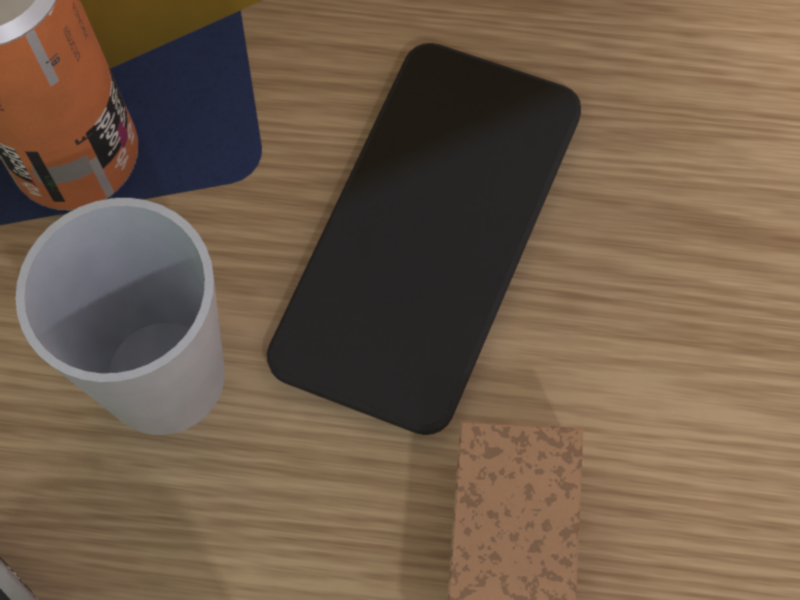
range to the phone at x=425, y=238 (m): 0.669
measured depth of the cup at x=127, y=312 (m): 0.653
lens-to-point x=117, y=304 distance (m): 0.645
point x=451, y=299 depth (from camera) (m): 0.658
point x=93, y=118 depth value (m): 0.640
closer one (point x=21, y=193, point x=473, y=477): point x=473, y=477
